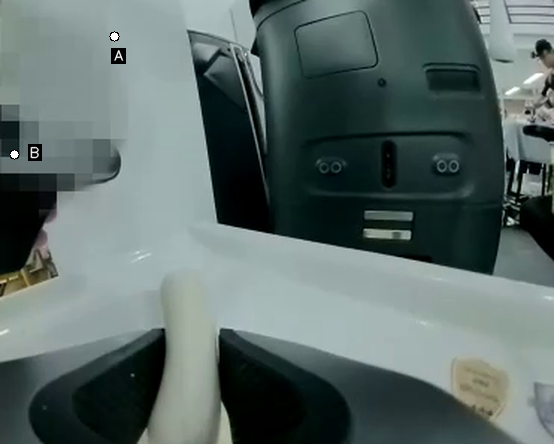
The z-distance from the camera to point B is 4.9cm.
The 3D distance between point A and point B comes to 23.4cm.
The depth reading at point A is 16.8cm.
